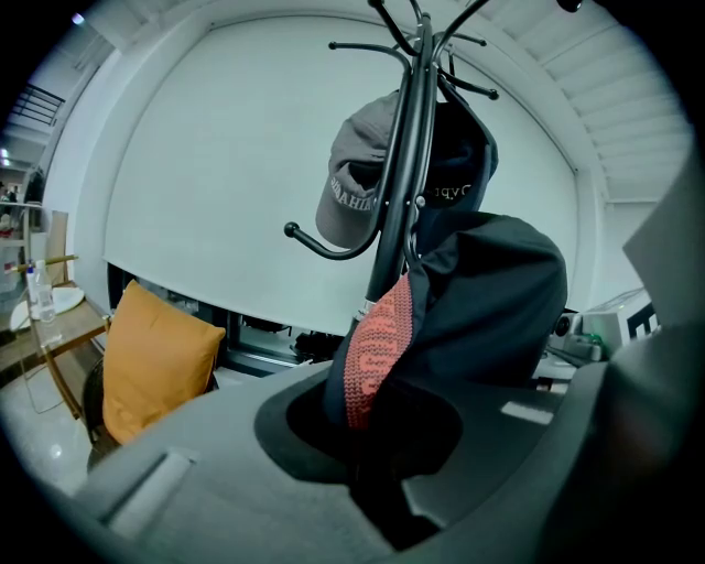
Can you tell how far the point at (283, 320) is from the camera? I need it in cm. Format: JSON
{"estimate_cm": 53.9}

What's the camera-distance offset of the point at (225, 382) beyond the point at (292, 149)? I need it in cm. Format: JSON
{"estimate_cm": 9.7}

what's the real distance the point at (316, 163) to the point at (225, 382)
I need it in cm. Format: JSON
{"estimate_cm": 95.8}

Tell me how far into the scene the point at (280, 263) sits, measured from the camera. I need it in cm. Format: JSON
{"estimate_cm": 51.3}

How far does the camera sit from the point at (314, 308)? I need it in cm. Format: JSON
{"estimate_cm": 54.8}

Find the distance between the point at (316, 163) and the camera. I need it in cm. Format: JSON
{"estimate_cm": 48.0}

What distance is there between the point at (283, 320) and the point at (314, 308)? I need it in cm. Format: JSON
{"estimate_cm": 11.6}

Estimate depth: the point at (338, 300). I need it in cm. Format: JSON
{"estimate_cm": 55.6}

